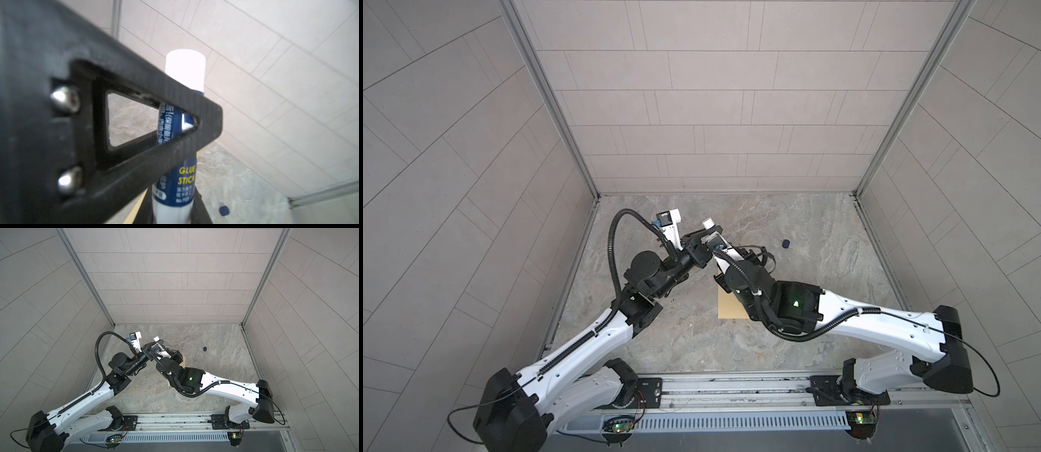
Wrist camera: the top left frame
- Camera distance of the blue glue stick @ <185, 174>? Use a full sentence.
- The z-distance from the camera to the blue glue stick @ <185, 174> is 6.6 cm.
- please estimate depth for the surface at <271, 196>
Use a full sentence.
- The surface at <271, 196> is at a depth of 58.9 cm.
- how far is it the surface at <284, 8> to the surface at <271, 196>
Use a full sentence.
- distance from the surface at <284, 8> to the surface at <271, 196> is roughly 69.2 cm
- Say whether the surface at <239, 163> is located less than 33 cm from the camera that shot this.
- no
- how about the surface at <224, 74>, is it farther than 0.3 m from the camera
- yes
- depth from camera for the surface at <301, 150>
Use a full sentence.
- The distance from the camera to the surface at <301, 150> is 53.2 cm.
